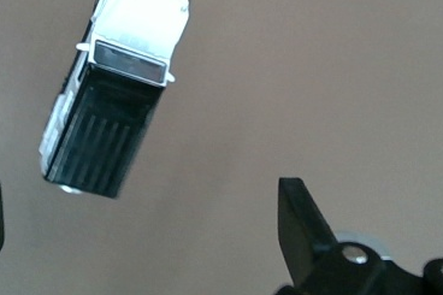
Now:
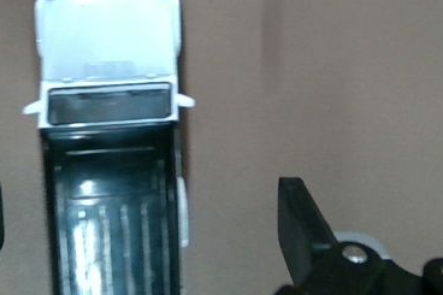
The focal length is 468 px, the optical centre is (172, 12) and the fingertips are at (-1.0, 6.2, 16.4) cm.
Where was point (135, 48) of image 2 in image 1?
[153, 35]
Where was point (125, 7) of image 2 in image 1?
[157, 8]
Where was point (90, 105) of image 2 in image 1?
[117, 58]
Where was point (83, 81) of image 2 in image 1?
[117, 42]
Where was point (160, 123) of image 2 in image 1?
[155, 85]
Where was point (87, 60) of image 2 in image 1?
[124, 31]
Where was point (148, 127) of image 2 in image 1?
[147, 84]
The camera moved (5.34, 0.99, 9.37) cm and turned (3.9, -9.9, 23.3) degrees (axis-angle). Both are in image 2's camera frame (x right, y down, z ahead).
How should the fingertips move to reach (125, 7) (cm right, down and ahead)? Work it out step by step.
Match in image 1: (157, 8)
Lens distortion: small
Without the rotation = (157, 8) rotated by (-3.9, 9.9, -23.3) degrees = (242, 29)
Shift in x = 242 - 125 = 117 px
Pixels from centre = 242 - 172 = 70 px
Depth = (focal length * move right - pixels from centre * move ahead) / shift = (468 * 5.34 - 70 * 9.37) / 117 = (2499.12 - 655.9) / 117 = 1843.22 / 117 = 15.8 cm
Right of the camera = (x - centre x) * depth / focal length = (125 - 172) * 15.8 / 468 = -1.6 cm
Down from the camera = (y - centre y) * depth / focal length = (7 - 12) * 15.8 / 468 = -0.2 cm
From the fingertips = (right, down, depth) - fingertips = (-1.6, -0.2, 15.8) - (-1.0, 6.2, 16.4) = (-0.6, -6.4, -0.6) cm
Would closing now pinch that exact spot? no
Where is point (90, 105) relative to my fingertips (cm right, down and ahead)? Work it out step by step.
Match in image 1: (117, 58)
Lens distortion: small
Without the rotation = (117, 58) rotated by (-3.9, 9.9, -23.3) degrees = (225, 91)
Shift in x = 225 - 90 = 135 px
Pixels from centre = 225 - 172 = 53 px
Depth = (focal length * move right - pixels from centre * move ahead) / shift = (468 * 5.34 - 53 * 9.37) / 135 = (2499.12 - 496.61) / 135 = 2002.51 / 135 = 14.8 cm
Right of the camera = (x - centre x) * depth / focal length = (90 - 172) * 14.8 / 468 = -2.6 cm
Down from the camera = (y - centre y) * depth / focal length = (105 - 12) * 14.8 / 468 = 2.9 cm
From the fingertips = (right, down, depth) - fingertips = (-2.6, 2.9, 14.8) - (-1.0, 6.2, 16.4) = (-1.6, -3.3, -1.6) cm
Would closing now pinch that exact spot? no
